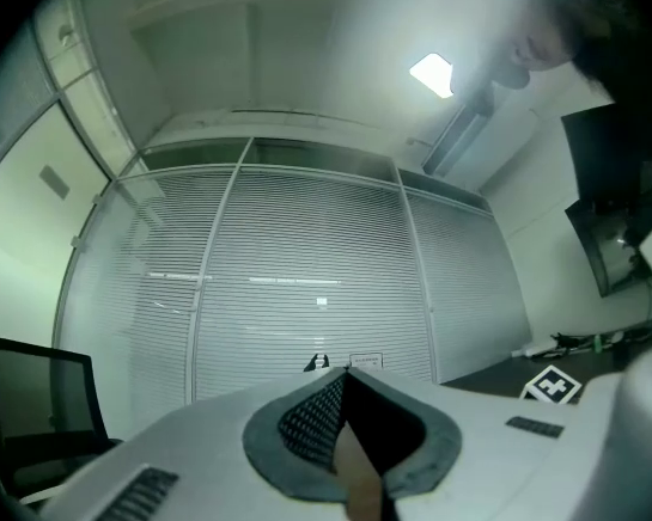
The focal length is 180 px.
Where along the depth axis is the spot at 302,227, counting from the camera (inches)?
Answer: Along the camera's viewing axis, the spot at 302,227 is 43.8 in out.
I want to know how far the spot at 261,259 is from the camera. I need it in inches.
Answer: The camera sees the spot at 261,259 at a depth of 38.8 in.
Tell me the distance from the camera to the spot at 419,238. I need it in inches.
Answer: The camera is separated from the spot at 419,238 by 48.5 in.
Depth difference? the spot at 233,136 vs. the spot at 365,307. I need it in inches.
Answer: The front-to-back separation from the spot at 365,307 back to the spot at 233,136 is 19.3 in.
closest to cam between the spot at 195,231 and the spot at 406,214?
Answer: For the spot at 195,231 versus the spot at 406,214, closer to the camera is the spot at 195,231.
